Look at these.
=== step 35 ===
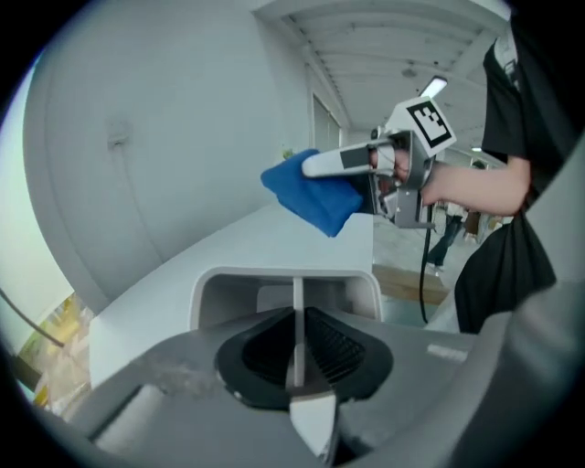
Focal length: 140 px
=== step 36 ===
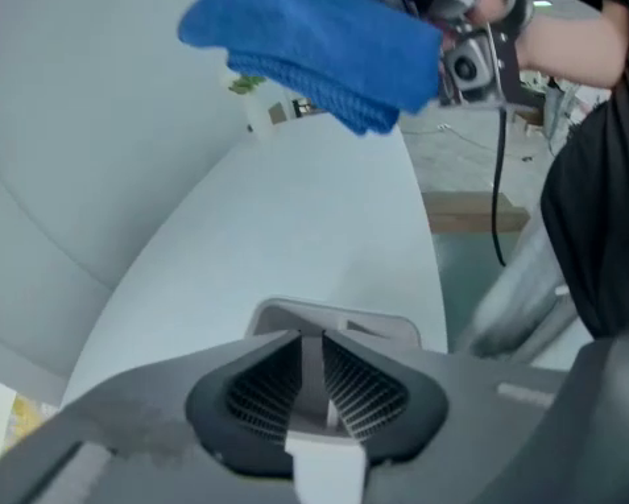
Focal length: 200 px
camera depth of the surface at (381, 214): 0.306 metres.
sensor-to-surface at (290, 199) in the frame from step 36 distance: 0.383 metres.
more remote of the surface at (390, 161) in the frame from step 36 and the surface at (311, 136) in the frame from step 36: The surface at (311, 136) in the frame from step 36.
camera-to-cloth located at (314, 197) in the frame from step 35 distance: 0.161 metres.
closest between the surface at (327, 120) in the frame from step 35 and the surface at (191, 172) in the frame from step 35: The surface at (191, 172) in the frame from step 35.
